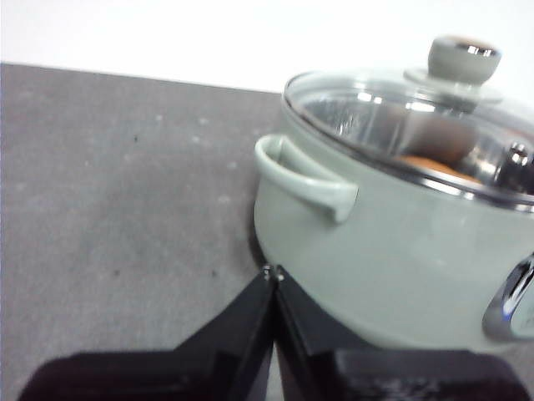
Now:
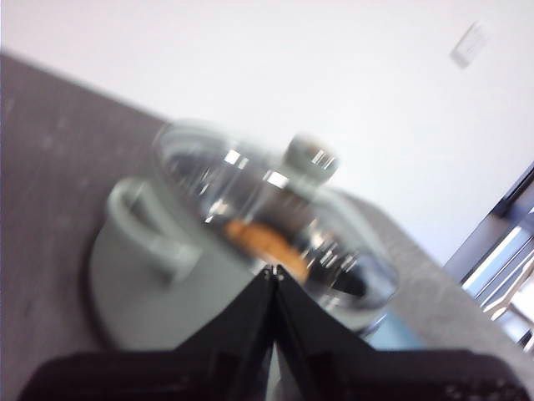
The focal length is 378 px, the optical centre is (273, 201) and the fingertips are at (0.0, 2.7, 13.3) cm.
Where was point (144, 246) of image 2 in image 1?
[300, 189]
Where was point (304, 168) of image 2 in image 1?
[455, 72]
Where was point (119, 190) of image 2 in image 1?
[263, 145]
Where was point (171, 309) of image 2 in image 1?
[342, 248]
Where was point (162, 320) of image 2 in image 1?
[335, 261]
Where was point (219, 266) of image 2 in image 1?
[384, 193]
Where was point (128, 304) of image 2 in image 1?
[298, 252]
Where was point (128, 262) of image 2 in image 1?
[288, 213]
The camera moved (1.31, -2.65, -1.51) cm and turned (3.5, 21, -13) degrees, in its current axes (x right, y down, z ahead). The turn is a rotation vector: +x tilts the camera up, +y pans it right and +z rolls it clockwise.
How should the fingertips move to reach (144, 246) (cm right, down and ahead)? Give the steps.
Match in image 1: (300, 189)
Lens distortion: small
Corrected for the turn = (300, 189) rotated by (-3.5, -21, 13) degrees = (159, 203)
Disparity in y = 203 - 246 = -43 px
Pixels from centre = 203 - 201 = 2 px
Depth = (focal length * move down - pixels from centre * move ahead) / disparity = (378 * (-2.65) - 2 * (-1.51)) / (-43) = (-1001.7 - (-3.02)) / (-43) = -998.68 / (-43) = 23.2 cm
Right of the camera = (x - centre x) * depth / focal length = (144 - 273) * 23.2 / 378 = -7.9 cm
Down from the camera = (y - centre y) * depth / focal length = (246 - 201) * 23.2 / 378 = 2.8 cm
From the fingertips = (right, down, depth) - fingertips = (-7.9, 2.8, 23.2) - (0.0, 2.7, 13.3) = (-7.9, 0.1, 9.9) cm
Between the fingers? no
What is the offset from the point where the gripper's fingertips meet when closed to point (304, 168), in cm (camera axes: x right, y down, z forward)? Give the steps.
Match in image 1: (455, 72)
Lens distortion: small
Corrected for the turn = (455, 72) rotated by (-3.5, -21, 13) degrees = (322, 133)
Disparity in y = 133 - 168 = -35 px
Pixels from centre = 133 - 201 = -68 px
Depth = (focal length * move down - pixels from centre * move ahead) / disparity = (378 * (-2.65) - (-68) * (-1.51)) / (-35) = (-1001.7 - 102.68) / (-35) = -1104.38 / (-35) = 31.6 cm
Right of the camera = (x - centre x) * depth / focal length = (304 - 273) * 31.6 / 378 = 2.6 cm
Down from the camera = (y - centre y) * depth / focal length = (168 - 201) * 31.6 / 378 = -2.8 cm
From the fingertips = (right, down, depth) - fingertips = (2.6, -2.8, 31.6) - (0.0, 2.7, 13.3) = (2.6, -5.5, 18.3) cm
Between the fingers? no
